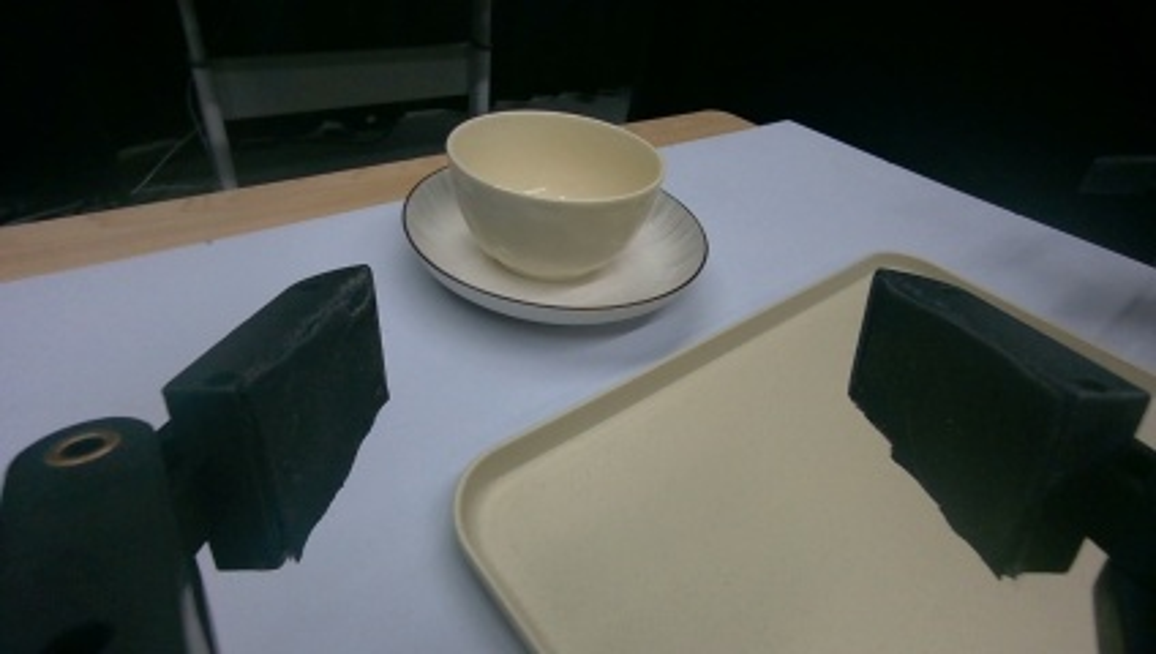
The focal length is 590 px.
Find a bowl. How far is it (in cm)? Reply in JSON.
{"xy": [554, 175], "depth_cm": 38.5}
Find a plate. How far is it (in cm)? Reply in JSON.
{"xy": [655, 268], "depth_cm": 36.5}
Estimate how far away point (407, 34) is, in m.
1.81
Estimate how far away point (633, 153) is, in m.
0.36
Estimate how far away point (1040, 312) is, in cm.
40.8
